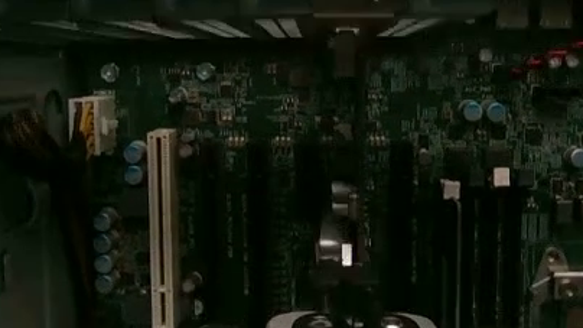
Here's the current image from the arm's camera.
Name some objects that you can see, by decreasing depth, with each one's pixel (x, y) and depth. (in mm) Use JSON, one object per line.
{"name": "blue capacitor", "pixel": [104, 283], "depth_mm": 244}
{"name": "blue capacitor", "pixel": [104, 263], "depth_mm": 244}
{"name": "blue capacitor", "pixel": [106, 218], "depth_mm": 243}
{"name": "blue capacitor", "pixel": [103, 243], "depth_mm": 243}
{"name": "blue capacitor", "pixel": [133, 174], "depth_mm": 241}
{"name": "blue capacitor", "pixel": [133, 153], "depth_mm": 241}
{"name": "blue capacitor", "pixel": [495, 111], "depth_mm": 239}
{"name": "blue capacitor", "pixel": [472, 110], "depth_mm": 239}

